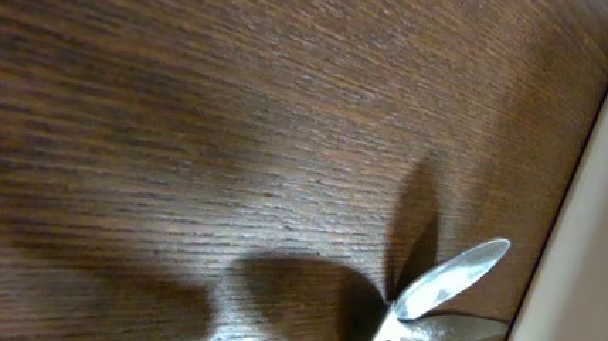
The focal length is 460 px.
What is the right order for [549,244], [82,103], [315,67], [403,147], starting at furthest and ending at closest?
1. [549,244]
2. [403,147]
3. [315,67]
4. [82,103]

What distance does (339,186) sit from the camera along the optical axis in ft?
0.353

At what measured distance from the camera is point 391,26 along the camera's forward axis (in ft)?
0.333

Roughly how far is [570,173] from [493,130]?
6.9 centimetres

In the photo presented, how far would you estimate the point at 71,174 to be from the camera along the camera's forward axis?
75 mm

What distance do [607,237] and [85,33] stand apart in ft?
0.567

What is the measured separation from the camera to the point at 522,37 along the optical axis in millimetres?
130

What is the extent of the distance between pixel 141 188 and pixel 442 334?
0.400 feet

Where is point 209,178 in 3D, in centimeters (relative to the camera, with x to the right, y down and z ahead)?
(-1.7, 0.2, 8.8)

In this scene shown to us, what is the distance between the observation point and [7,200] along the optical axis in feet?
0.235

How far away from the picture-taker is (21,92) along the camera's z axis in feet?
0.226

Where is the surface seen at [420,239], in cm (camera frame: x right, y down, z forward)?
(3.5, 2.1, 13.3)

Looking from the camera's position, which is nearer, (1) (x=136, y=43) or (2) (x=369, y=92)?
(1) (x=136, y=43)

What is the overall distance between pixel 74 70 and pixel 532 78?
126 mm

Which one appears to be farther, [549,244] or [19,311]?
[549,244]

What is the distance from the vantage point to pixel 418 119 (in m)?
0.116

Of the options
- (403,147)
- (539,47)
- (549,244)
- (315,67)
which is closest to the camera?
(315,67)

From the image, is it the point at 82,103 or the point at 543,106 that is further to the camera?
the point at 543,106

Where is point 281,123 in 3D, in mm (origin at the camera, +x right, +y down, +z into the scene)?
(-4, -9, 94)

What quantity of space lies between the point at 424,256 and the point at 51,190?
100 mm

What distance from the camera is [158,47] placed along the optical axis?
77 millimetres

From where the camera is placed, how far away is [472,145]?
0.133 m

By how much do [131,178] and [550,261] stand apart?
0.554 ft
